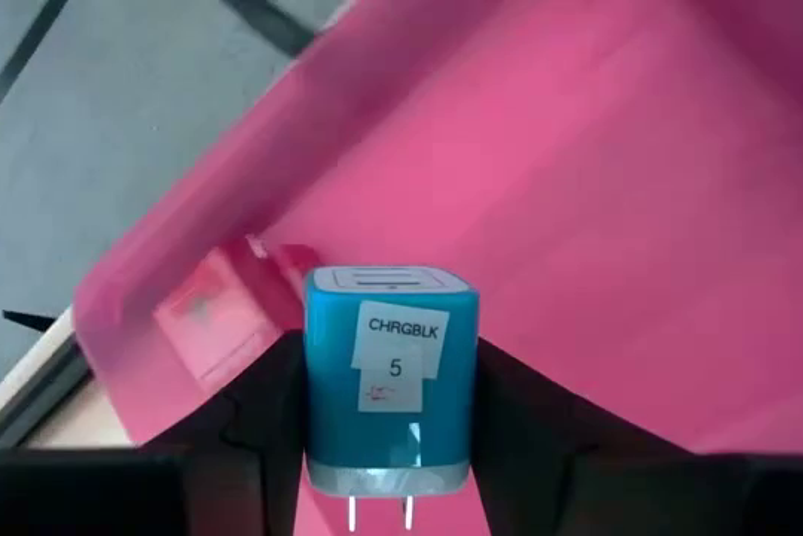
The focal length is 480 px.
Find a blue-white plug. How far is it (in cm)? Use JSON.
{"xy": [391, 314], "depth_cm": 8.4}
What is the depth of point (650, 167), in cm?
17.1
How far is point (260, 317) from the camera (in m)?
0.173
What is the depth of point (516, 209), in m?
0.189
